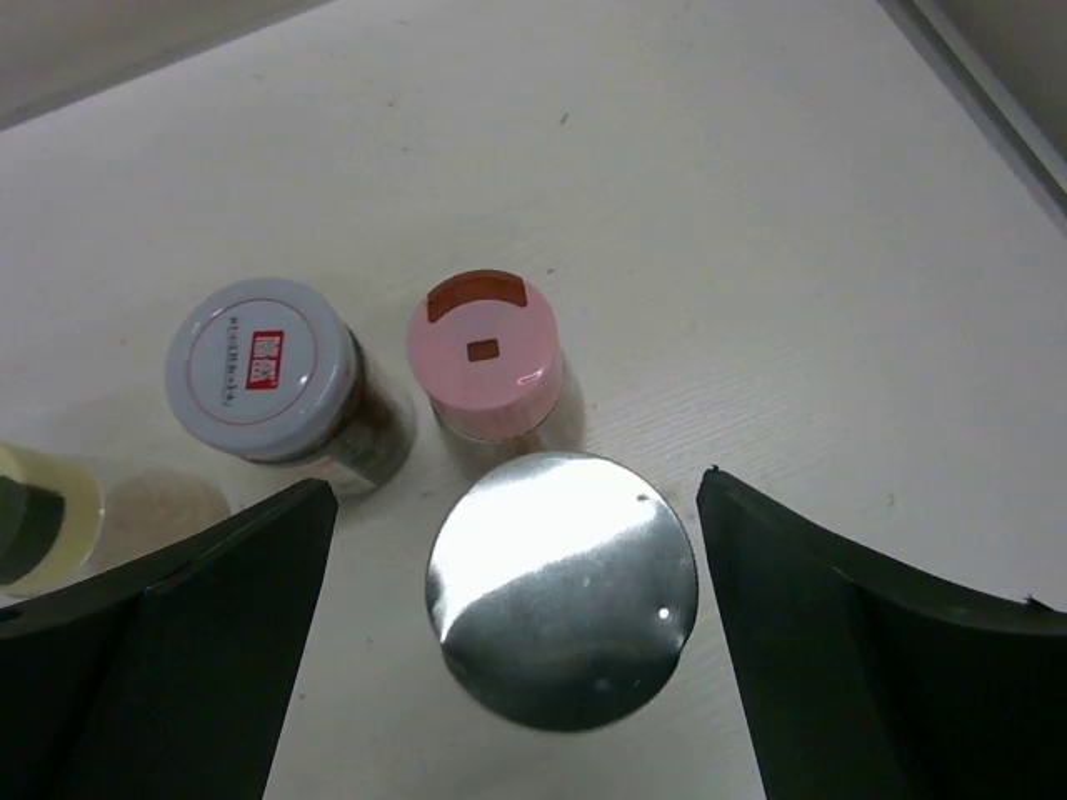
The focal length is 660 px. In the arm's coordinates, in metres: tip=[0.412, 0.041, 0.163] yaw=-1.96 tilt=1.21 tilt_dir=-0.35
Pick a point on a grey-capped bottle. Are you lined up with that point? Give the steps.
Grey-capped bottle: pixel (264, 370)
Where the gripper would land if it went straight down: (514, 490)
Error right in the picture: about -0.089 m
Error up in the picture: about 0.051 m
Picture right, in the arm's axes = (cos(yaw), sin(yaw)) = (cos(-1.96), sin(-1.96)) = (-0.379, -0.925)
Picture up, in the arm's axes = (-sin(yaw), cos(yaw)) = (0.925, -0.379)
Move = error right * picture right + error up * picture up = -0.089 * (-0.379, -0.925) + 0.051 * (0.925, -0.379) = (0.081, 0.063) m
Target = tip + move = (0.412, 0.041) + (0.081, 0.063) = (0.493, 0.104) m
Length of the move = sqrt(0.081^2 + 0.063^2) = 0.103 m
Lined up (within 0.02 m)? 0.103 >= 0.02, so no
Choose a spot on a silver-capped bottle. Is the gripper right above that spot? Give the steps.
Silver-capped bottle: pixel (562, 594)
Where the gripper would land if it went straight down: (514, 490)
Error right in the picture: about 0.011 m
Error up in the picture: about -0.024 m
Picture right, in the arm's axes = (cos(yaw), sin(yaw)) = (cos(-1.96), sin(-1.96)) = (-0.379, -0.925)
Picture up, in the arm's axes = (-sin(yaw), cos(yaw)) = (0.925, -0.379)
Move = error right * picture right + error up * picture up = 0.011 * (-0.379, -0.925) + (-0.024) * (0.925, -0.379) = (-0.026, -0.001) m
Target = tip + move = (0.412, 0.041) + (-0.026, -0.001) = (0.386, 0.040) m
Length of the move = sqrt((-0.026)^2 + (-0.001)^2) = 0.026 m
Lined up (within 0.02 m)? 0.026 >= 0.02, so no
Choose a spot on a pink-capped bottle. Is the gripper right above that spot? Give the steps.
Pink-capped bottle: pixel (485, 354)
Where the gripper would land if it went straight down: (514, 490)
Error right in the picture: about -0.013 m
Error up in the picture: about 0.049 m
Picture right, in the arm's axes = (cos(yaw), sin(yaw)) = (cos(-1.96), sin(-1.96)) = (-0.379, -0.925)
Picture up, in the arm's axes = (-sin(yaw), cos(yaw)) = (0.925, -0.379)
Move = error right * picture right + error up * picture up = -0.013 * (-0.379, -0.925) + 0.049 * (0.925, -0.379) = (0.050, -0.007) m
Target = tip + move = (0.412, 0.041) + (0.050, -0.007) = (0.462, 0.034) m
Length of the move = sqrt(0.050^2 + (-0.007)^2) = 0.050 m
Lined up (within 0.02 m)? 0.050 >= 0.02, so no
